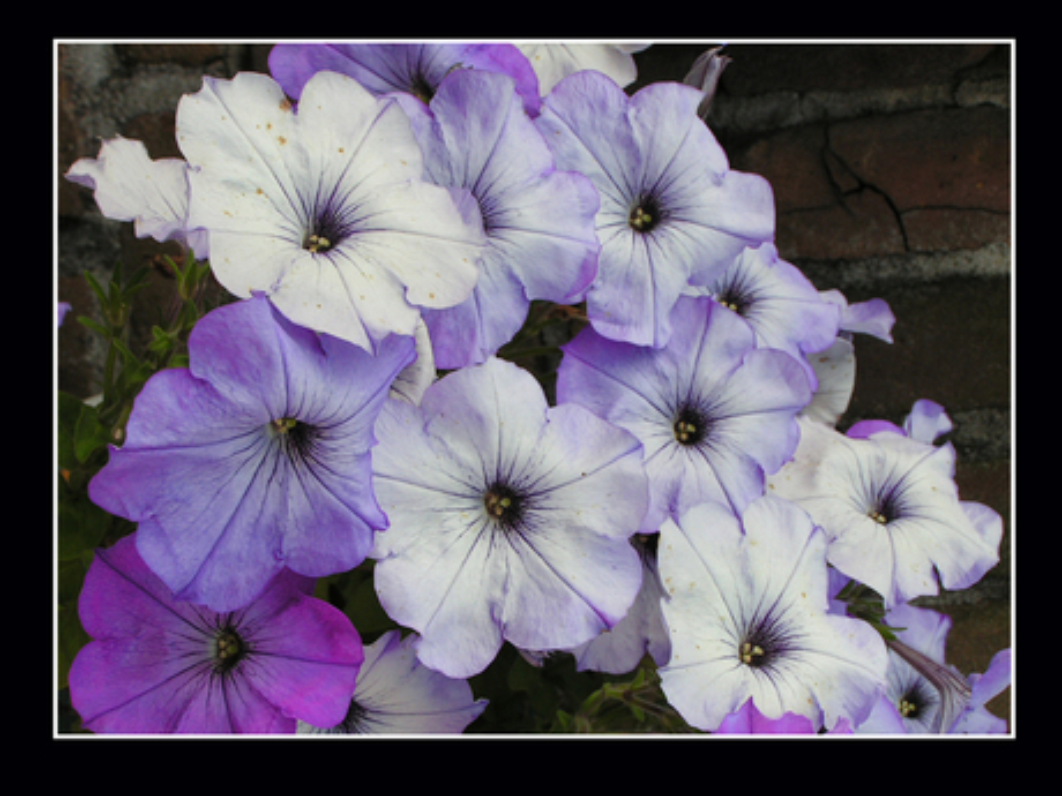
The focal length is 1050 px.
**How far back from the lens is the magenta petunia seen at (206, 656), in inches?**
11.6 inches

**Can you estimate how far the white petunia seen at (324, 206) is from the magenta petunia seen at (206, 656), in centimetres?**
13.0 centimetres

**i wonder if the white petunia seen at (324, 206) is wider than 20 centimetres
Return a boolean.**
false

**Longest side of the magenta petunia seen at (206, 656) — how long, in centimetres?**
7.4 centimetres

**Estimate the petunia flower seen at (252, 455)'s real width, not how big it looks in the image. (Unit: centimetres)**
7.3 centimetres

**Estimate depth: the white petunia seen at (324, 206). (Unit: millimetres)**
278 millimetres

